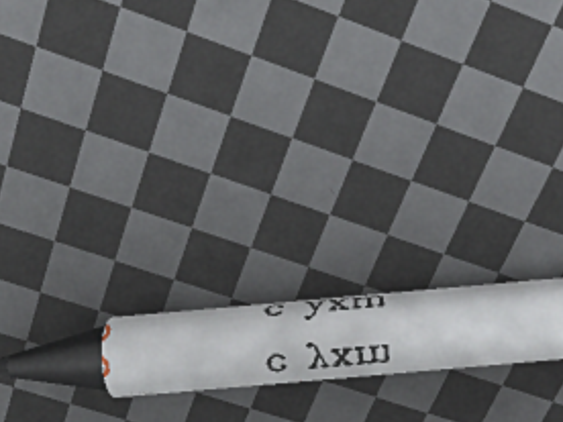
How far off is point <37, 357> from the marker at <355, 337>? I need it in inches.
2.7 inches
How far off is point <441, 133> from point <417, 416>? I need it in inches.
2.8 inches
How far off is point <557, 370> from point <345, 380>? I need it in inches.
1.9 inches
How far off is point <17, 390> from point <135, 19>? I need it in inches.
3.6 inches
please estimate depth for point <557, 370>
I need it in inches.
7.4 inches
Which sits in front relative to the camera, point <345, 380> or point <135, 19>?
point <135, 19>
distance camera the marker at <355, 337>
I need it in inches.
6.6 inches
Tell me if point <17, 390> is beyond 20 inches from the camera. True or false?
false
